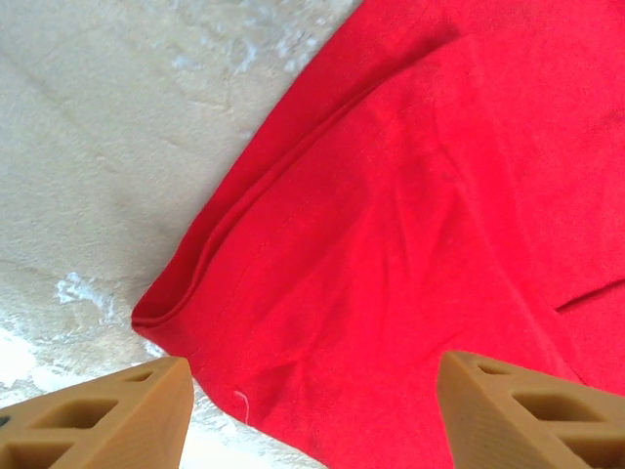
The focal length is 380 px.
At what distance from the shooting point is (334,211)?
141 mm

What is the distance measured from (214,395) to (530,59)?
0.199 meters

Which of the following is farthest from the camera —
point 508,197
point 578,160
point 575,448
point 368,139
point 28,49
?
point 578,160

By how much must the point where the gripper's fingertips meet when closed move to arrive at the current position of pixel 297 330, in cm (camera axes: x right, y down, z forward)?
(-0.5, 0.1, 4.4)

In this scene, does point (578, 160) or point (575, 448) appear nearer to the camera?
point (575, 448)

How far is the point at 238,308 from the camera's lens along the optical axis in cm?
12.7

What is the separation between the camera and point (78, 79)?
0.369ft

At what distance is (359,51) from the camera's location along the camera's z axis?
0.473ft

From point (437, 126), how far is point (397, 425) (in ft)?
0.408

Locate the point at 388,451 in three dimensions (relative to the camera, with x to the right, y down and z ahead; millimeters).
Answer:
(33, 92, 158)

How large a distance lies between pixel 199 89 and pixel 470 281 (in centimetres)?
13.2

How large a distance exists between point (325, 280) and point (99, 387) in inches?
3.24

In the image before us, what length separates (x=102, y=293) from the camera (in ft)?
0.391

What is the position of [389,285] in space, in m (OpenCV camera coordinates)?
(0.032, 0.021, 0.151)

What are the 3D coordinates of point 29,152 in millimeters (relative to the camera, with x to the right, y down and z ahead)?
(-81, -23, 109)

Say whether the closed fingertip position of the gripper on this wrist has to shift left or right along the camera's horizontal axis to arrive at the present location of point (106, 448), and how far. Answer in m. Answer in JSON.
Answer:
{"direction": "left", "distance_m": 0.032}

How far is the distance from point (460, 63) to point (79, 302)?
0.168 metres

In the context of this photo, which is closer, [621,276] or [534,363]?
[534,363]

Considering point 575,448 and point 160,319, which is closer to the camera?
point 575,448

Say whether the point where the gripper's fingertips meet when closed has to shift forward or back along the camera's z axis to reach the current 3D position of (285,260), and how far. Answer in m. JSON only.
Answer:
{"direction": "forward", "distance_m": 0.041}

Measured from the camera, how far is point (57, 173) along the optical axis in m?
0.112

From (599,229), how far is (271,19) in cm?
19.9

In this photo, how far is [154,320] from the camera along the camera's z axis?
0.120 meters

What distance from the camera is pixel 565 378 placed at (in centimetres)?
18.8

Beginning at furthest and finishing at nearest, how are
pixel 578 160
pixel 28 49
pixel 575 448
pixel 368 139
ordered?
pixel 578 160
pixel 368 139
pixel 28 49
pixel 575 448

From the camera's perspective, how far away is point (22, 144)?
109 mm

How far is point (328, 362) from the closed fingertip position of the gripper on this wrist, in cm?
5.1
